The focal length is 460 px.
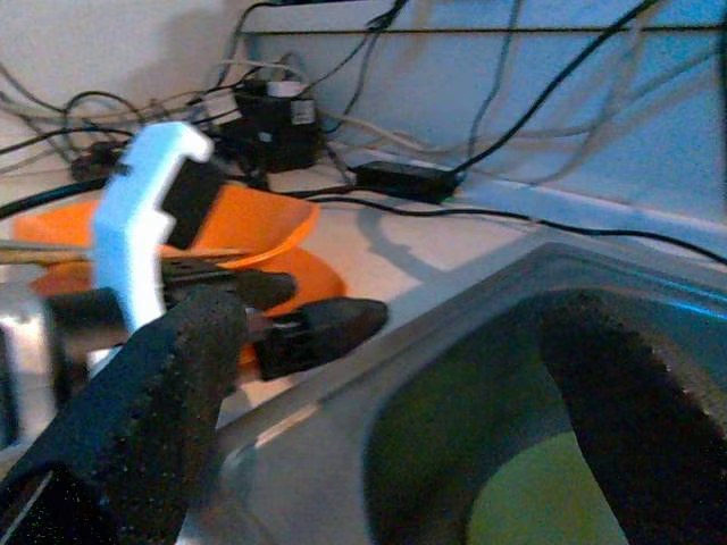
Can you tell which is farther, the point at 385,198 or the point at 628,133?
the point at 385,198

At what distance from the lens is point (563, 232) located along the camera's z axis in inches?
18.53

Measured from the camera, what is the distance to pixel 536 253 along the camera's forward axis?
42.6 centimetres

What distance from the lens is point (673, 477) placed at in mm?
65

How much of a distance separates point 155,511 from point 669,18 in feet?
1.532

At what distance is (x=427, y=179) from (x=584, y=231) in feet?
0.603

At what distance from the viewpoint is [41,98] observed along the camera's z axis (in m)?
0.634

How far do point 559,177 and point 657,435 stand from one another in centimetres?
46.2

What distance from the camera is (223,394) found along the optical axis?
8.9cm

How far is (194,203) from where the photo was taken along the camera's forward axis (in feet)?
0.589

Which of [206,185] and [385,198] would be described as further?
[385,198]

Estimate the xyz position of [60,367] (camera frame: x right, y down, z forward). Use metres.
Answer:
(-0.099, 0.032, 0.148)

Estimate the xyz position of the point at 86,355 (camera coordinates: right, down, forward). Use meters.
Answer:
(-0.093, 0.030, 0.153)

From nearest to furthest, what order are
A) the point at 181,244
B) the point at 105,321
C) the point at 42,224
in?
the point at 105,321, the point at 181,244, the point at 42,224

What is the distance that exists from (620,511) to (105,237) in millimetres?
176

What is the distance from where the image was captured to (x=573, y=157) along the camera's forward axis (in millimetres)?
464

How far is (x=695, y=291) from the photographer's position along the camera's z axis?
37.0 cm

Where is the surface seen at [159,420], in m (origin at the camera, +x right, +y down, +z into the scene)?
(-0.028, 0.021, 0.063)

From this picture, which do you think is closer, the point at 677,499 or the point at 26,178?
the point at 677,499

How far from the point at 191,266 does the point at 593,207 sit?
0.401 meters

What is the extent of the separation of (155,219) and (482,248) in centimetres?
33.6

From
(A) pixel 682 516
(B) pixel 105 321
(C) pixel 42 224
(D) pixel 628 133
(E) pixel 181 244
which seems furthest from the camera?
(D) pixel 628 133

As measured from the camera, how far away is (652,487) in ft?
0.225
